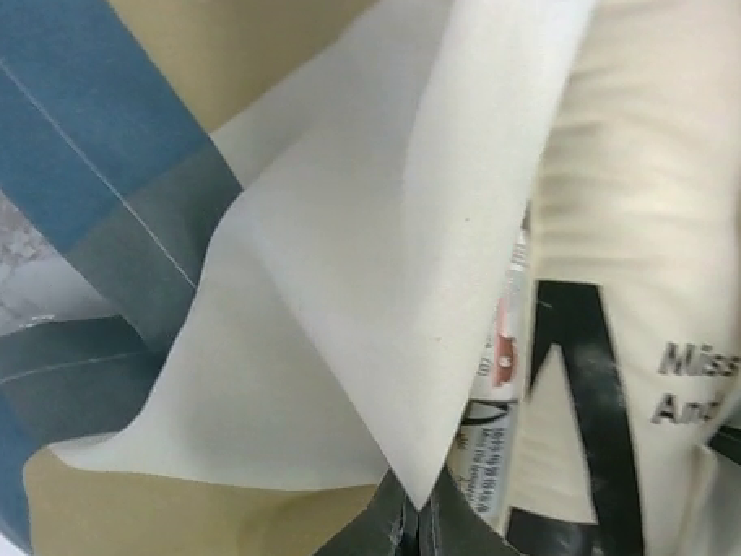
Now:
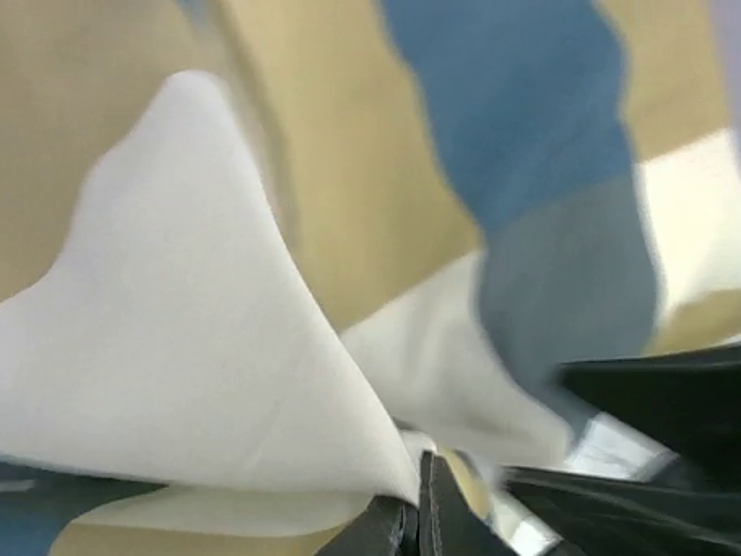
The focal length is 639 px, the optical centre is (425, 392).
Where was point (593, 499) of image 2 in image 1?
moved
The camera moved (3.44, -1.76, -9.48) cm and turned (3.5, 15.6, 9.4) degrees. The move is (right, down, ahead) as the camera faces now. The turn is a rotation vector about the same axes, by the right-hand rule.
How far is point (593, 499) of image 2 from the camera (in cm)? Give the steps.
Same point in image 1: it moved, so can't triangulate
Depth by eye ~ 21.5 cm
